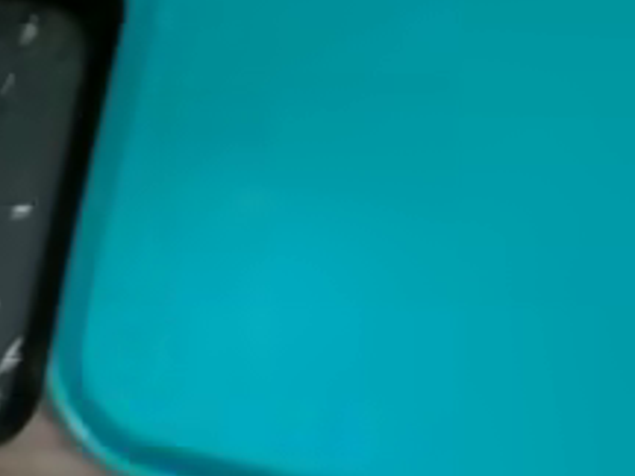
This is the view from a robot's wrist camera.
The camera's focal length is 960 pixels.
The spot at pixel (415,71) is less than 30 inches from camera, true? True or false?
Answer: True.
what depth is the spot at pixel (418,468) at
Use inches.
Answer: 14.6 inches.
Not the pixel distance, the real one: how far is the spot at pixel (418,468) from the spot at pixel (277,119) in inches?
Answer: 5.7 inches.
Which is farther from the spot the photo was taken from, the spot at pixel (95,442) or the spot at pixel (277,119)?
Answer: The spot at pixel (277,119).
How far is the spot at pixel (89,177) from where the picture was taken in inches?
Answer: 13.7 inches.
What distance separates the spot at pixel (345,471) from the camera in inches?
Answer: 14.3 inches.
